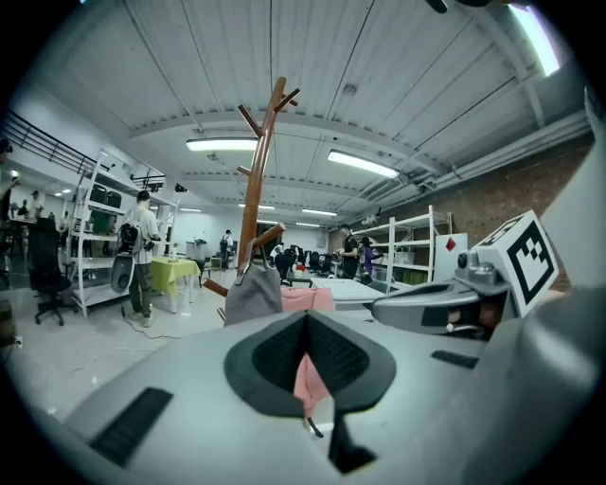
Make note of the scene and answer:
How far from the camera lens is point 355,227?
4.32 m

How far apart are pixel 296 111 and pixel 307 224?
3137 millimetres

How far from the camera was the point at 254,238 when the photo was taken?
290 millimetres

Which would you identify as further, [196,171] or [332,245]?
[332,245]

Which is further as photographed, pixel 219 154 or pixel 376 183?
pixel 376 183

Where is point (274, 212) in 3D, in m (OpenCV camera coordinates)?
(-0.920, -0.908, 4.323)

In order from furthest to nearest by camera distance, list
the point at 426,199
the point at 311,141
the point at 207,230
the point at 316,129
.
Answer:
the point at 207,230, the point at 426,199, the point at 311,141, the point at 316,129

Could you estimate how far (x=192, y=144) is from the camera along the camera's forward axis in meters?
1.49

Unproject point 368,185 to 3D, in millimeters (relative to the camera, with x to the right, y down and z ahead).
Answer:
(1541, -1348, 3089)

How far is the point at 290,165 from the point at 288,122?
1253 millimetres

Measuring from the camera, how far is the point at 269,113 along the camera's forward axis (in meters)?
0.30

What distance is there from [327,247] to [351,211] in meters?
1.39

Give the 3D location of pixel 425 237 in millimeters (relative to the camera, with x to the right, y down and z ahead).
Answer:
(2463, -93, 2378)

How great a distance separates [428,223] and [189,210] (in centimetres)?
640.8

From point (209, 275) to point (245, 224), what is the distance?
157.56 inches

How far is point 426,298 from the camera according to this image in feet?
0.31

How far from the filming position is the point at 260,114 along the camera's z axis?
1.39m

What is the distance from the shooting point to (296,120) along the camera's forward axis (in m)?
1.45

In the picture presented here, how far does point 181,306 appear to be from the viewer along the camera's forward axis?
1791mm

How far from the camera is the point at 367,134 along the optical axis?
157.3cm

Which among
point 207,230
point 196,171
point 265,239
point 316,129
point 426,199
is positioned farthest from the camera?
point 207,230

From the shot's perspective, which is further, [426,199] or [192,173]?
[192,173]

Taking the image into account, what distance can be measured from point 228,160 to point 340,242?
11.583 feet
